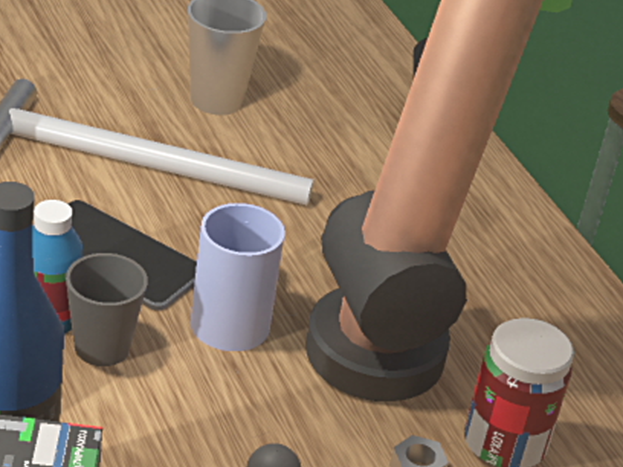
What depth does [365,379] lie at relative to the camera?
1.343 meters

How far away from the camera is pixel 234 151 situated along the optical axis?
5.306 ft

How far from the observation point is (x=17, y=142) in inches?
62.29

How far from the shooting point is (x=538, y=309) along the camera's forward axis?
1486 millimetres

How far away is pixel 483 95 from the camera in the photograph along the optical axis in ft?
3.988

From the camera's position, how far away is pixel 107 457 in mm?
1271

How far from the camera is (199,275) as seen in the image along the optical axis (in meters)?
1.362

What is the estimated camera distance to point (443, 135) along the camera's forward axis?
48.57 inches

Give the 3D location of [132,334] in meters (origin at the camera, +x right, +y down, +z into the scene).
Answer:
(-0.147, 0.083, 1.346)

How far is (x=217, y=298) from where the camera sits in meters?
1.355
